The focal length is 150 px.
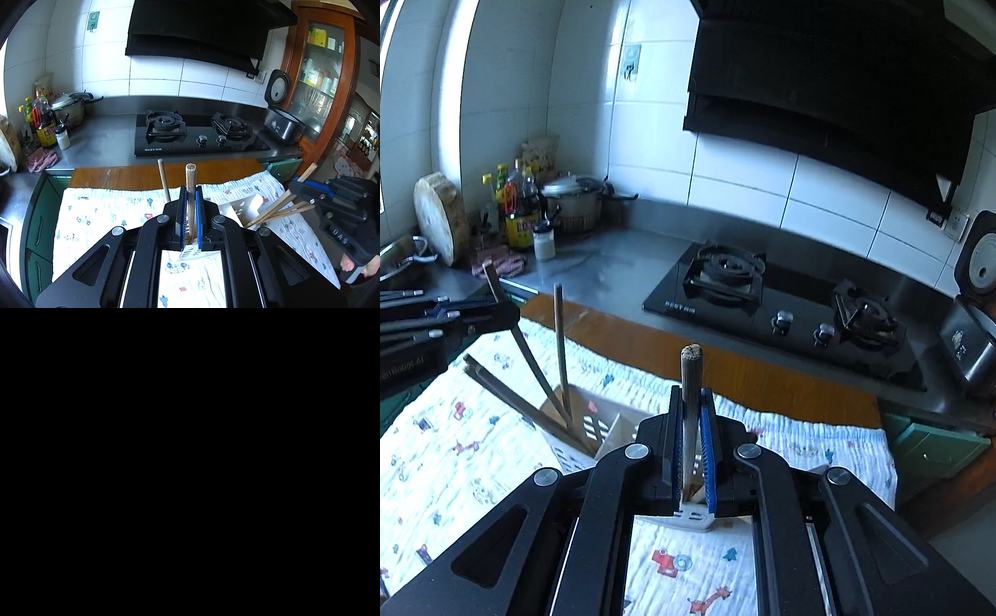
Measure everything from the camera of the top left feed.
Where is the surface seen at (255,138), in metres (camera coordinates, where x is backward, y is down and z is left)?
(-0.882, -0.095, -0.414)

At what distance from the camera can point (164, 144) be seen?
659 mm

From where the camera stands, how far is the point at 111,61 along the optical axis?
0.65 m

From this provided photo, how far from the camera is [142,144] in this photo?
625 mm

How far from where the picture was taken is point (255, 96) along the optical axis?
1.09 metres

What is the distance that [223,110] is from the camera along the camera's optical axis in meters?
1.06

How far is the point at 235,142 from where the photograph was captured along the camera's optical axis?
0.79 metres

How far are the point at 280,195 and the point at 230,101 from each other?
0.81 metres

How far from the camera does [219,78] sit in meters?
0.92

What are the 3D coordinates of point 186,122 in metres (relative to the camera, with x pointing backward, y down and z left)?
(-0.887, -0.192, 0.035)

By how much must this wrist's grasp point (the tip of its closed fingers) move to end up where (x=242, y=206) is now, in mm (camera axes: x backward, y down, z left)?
(-159, 82, -110)

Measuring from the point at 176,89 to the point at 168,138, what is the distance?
398 mm

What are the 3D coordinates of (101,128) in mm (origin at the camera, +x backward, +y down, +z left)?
(-678, -131, 487)

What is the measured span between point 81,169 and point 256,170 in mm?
702

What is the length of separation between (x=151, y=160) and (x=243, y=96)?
0.91 meters

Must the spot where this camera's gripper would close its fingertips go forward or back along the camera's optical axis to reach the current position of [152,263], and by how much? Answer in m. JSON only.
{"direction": "back", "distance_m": 0.082}

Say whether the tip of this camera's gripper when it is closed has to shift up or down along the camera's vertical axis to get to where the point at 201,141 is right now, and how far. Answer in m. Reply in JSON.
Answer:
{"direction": "up", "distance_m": 0.092}

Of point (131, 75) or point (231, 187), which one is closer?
point (231, 187)

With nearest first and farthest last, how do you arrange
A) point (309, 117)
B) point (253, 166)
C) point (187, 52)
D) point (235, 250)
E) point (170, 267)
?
point (235, 250) < point (170, 267) < point (253, 166) < point (187, 52) < point (309, 117)

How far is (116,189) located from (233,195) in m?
0.38

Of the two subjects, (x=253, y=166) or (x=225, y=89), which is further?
(x=225, y=89)

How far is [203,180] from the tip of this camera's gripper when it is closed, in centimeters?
37.9

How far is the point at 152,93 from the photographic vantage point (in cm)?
86.6

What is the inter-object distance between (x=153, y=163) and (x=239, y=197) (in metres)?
0.33

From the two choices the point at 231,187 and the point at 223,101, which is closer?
the point at 231,187

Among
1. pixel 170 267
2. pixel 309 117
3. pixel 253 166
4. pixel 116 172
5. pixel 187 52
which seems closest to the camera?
pixel 170 267

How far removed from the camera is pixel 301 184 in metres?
0.13
